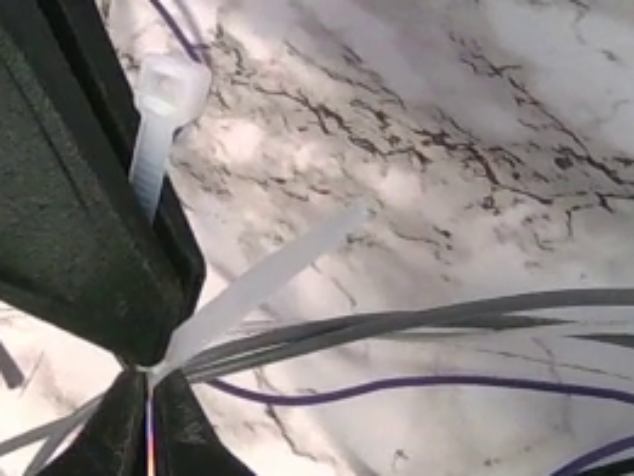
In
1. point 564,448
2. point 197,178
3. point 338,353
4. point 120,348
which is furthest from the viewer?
point 197,178

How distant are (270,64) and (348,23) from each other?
0.069 feet

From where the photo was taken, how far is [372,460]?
20.4 centimetres

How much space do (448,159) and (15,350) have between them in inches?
4.77

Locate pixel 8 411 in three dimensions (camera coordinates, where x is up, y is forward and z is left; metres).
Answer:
(-0.046, 0.241, 0.081)

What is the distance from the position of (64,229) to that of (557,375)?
0.11 meters

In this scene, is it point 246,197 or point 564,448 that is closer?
point 564,448

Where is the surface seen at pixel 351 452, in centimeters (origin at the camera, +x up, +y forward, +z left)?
(-4.6, 20.6, -0.7)

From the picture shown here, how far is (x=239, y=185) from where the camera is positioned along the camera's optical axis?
0.759 feet

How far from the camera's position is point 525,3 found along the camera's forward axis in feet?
0.71

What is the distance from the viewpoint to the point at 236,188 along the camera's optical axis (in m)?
0.23

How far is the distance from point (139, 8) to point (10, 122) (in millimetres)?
149

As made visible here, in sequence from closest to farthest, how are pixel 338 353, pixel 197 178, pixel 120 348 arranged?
pixel 120 348, pixel 338 353, pixel 197 178

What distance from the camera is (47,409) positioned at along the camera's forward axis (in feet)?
0.78

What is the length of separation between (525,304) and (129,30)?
127 mm

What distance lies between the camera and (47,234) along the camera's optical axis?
118mm

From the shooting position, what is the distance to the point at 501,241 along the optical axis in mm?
205

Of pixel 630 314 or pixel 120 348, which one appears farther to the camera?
pixel 630 314

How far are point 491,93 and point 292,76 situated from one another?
48 millimetres

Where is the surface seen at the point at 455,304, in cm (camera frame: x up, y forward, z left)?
(-1.4, 20.6, -2.8)

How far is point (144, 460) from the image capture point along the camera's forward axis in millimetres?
108

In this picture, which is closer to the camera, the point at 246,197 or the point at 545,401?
the point at 545,401

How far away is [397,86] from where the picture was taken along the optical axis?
222 millimetres
